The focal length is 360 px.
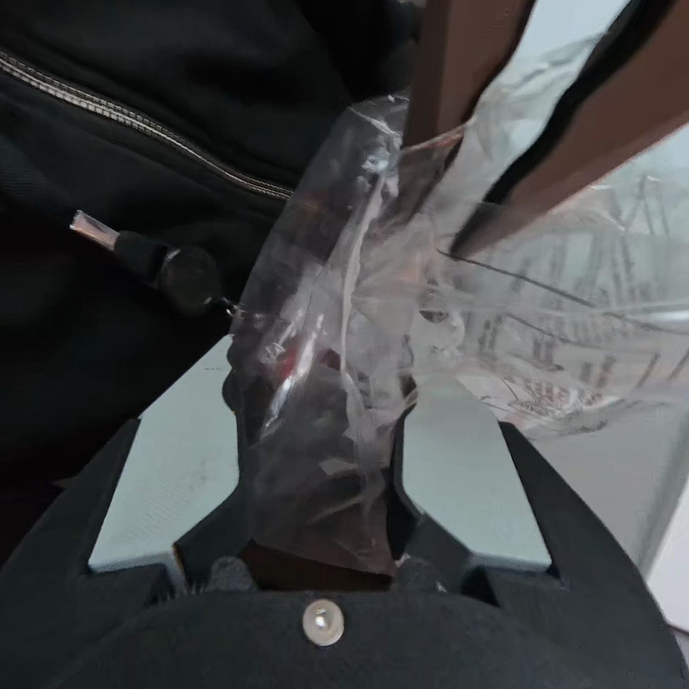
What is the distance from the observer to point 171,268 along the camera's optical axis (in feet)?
0.51

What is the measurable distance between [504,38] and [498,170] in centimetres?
10.5

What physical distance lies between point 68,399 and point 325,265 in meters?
0.12

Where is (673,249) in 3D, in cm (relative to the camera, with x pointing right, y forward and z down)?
(16.7, 20.2, -4.7)

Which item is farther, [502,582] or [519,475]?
[519,475]

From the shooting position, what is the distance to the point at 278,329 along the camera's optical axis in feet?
0.40

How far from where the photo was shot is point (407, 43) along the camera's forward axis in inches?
9.35

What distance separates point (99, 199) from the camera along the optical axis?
138 millimetres

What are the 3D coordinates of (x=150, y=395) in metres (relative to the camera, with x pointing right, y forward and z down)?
(-0.099, 0.174, 0.027)

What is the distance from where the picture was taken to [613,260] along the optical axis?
0.299 feet

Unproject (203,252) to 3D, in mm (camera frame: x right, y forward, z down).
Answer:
(-65, 164, -41)

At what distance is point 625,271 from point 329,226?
8.2cm

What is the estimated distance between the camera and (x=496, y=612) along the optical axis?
0.05m

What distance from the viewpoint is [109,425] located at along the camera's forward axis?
0.17 meters

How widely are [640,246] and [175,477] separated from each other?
0.22m

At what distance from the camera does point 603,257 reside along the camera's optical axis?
9.1cm

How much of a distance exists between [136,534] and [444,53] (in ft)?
0.37

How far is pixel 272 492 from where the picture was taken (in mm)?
117

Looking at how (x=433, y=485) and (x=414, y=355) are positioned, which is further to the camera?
(x=414, y=355)

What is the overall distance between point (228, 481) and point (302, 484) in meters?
0.04

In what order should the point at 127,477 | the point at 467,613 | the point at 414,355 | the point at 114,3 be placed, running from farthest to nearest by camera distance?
1. the point at 114,3
2. the point at 414,355
3. the point at 127,477
4. the point at 467,613

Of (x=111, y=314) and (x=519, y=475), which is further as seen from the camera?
(x=111, y=314)

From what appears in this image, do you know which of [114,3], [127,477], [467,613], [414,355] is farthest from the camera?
[114,3]
